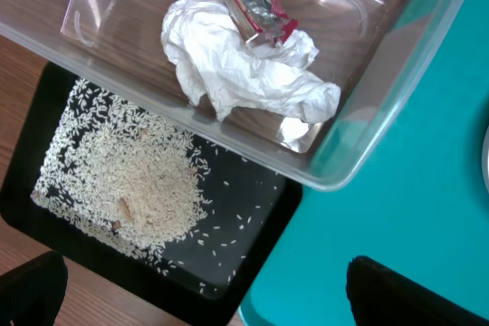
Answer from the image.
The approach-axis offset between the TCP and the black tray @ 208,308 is 14.8 centimeters.
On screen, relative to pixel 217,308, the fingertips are higher.
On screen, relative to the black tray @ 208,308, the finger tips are higher.
